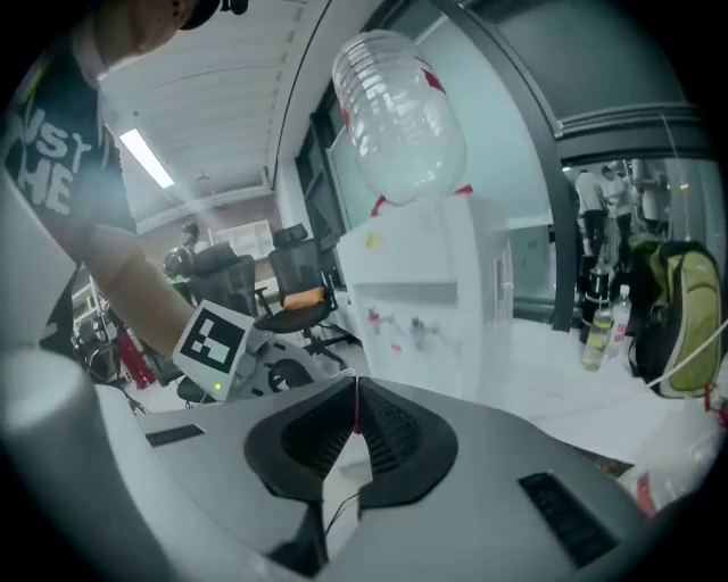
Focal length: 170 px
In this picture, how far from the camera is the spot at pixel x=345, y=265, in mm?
Close to 386 mm.
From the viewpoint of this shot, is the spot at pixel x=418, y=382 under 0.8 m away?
Yes
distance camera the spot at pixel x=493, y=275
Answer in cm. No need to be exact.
The camera is 21 cm from the spot at pixel x=493, y=275.
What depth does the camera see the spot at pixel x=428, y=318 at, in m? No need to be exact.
That's 0.28 m.
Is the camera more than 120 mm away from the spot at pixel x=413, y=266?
Yes
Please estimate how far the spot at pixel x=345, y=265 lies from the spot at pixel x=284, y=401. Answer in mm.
My estimate is 335 mm.
